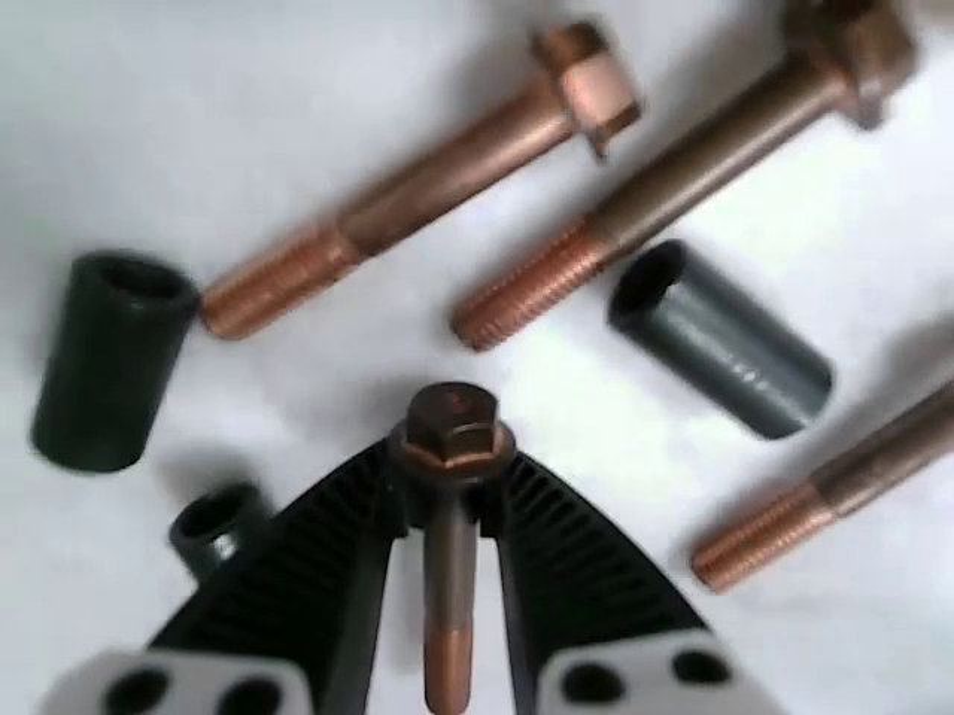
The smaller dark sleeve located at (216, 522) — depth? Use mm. 129 millimeters
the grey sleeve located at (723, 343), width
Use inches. 0.6 inches
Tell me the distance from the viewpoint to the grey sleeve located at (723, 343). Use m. 0.106 meters
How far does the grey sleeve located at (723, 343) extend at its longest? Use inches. 1.5 inches
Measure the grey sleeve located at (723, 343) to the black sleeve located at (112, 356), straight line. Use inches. 3.8 inches
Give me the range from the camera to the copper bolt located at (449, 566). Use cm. 11.9 centimeters
